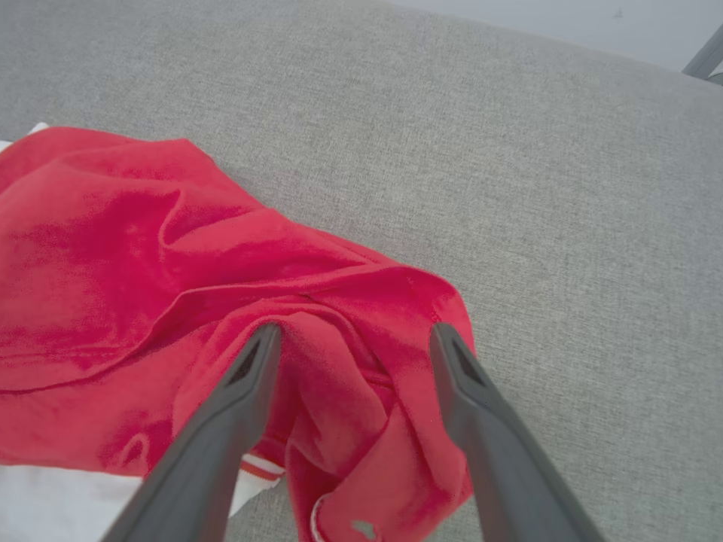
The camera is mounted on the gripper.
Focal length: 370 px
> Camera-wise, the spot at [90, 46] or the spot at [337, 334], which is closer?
The spot at [337, 334] sits closer.
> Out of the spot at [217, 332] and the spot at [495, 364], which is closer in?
The nearer one is the spot at [217, 332].
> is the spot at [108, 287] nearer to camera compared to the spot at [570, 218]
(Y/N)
Y
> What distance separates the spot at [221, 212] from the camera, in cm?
Approximately 14.3 cm.
